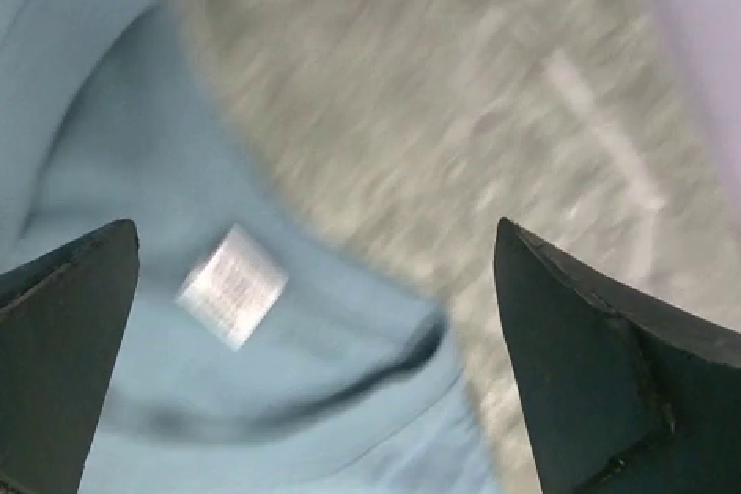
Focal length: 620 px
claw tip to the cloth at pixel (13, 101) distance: 81 millimeters
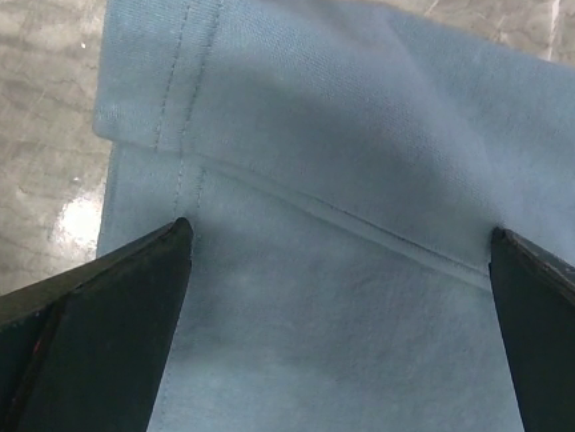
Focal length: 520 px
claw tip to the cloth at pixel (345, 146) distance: 26 millimeters
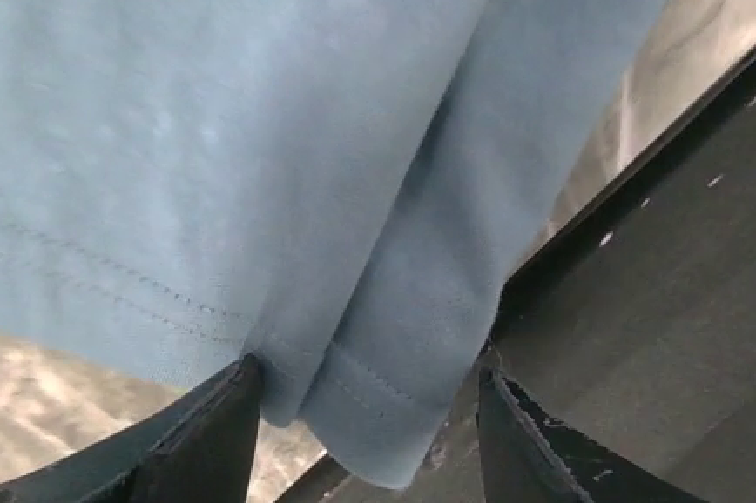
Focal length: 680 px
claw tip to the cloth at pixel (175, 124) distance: 66 millimeters
